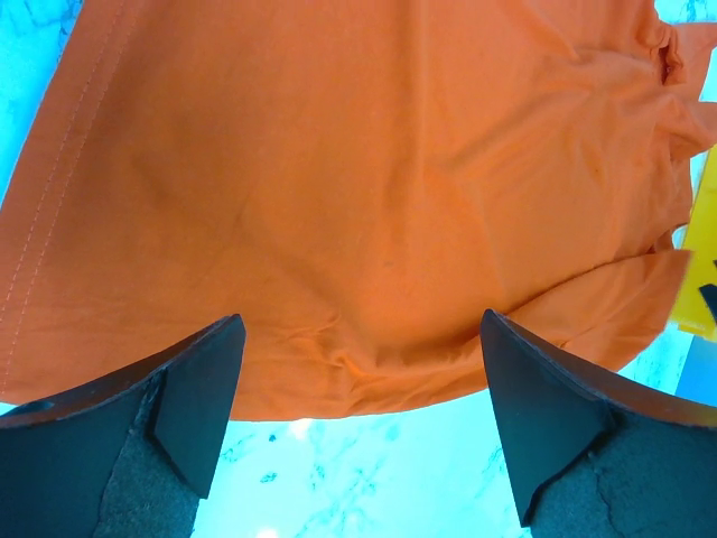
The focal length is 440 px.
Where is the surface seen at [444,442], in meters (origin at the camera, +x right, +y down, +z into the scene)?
(0.063, 0.135, 0.345)

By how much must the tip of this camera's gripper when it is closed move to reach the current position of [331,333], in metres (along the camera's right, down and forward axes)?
(-0.018, 0.017, 0.105)

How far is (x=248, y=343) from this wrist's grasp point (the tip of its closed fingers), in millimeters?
100

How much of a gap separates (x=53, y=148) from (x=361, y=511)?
0.923 feet

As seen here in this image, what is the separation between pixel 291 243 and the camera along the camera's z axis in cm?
23.1

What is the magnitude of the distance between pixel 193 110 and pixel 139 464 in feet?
0.514

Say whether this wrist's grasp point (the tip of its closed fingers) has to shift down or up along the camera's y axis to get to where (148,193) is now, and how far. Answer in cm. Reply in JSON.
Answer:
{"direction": "up", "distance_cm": 5.2}

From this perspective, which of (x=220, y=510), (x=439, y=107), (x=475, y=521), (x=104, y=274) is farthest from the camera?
(x=475, y=521)

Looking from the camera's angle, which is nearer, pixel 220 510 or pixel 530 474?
pixel 530 474

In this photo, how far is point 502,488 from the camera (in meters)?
0.414

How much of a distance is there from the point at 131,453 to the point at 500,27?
324 mm

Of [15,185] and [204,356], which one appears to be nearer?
[204,356]

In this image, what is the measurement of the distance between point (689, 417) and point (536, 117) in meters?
0.315

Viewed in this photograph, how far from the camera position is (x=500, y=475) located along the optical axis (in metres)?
0.407

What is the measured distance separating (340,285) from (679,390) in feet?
2.305

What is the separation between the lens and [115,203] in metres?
0.181

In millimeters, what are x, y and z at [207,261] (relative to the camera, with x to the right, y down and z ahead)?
(-74, -4, 208)

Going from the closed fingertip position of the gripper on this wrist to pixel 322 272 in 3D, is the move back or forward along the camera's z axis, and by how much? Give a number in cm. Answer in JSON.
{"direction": "forward", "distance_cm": 9.6}

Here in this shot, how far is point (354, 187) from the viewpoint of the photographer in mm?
249

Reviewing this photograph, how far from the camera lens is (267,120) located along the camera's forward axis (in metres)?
0.212

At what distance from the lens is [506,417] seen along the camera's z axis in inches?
4.83

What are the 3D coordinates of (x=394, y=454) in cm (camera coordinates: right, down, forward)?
(2.2, 13.2, 31.4)

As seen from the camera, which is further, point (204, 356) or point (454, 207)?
point (454, 207)

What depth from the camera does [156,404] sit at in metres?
0.087

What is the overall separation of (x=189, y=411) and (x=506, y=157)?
28.9cm

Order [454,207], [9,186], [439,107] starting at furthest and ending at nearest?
[454,207] > [439,107] > [9,186]

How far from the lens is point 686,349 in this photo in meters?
0.669
